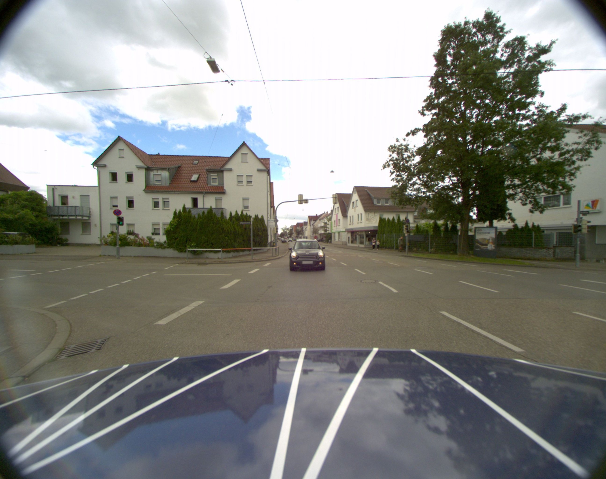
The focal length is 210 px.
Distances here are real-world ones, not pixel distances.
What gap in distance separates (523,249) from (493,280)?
1408 centimetres

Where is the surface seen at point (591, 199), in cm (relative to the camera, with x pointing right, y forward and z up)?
(2401, 1777, 351)

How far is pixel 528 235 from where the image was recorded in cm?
1798

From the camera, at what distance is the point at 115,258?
46.7 feet

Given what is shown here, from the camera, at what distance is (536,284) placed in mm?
8020

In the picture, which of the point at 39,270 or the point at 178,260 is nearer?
the point at 39,270

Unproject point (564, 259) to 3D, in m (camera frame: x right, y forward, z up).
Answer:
(22.61, 18.51, -1.52)

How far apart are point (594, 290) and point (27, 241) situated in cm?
2975

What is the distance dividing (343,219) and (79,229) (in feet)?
139

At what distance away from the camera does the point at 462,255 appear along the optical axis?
1682 centimetres

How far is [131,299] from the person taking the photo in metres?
6.15

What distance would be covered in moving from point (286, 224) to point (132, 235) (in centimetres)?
4669

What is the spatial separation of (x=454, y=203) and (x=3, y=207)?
40.5 metres

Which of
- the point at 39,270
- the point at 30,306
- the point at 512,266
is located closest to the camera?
the point at 30,306

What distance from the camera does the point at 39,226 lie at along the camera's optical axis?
67.4 feet

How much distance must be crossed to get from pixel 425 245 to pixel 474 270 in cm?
1160

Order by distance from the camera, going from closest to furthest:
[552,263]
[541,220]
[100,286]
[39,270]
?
1. [100,286]
2. [39,270]
3. [552,263]
4. [541,220]

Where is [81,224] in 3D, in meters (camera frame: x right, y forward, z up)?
(-24.66, 23.62, 1.94)

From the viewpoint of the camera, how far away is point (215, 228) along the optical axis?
15.1 m

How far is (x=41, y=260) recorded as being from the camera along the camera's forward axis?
12701mm

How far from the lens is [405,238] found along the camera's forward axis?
25.3 m

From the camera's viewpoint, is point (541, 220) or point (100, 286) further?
point (541, 220)

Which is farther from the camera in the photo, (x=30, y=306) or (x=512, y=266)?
(x=512, y=266)
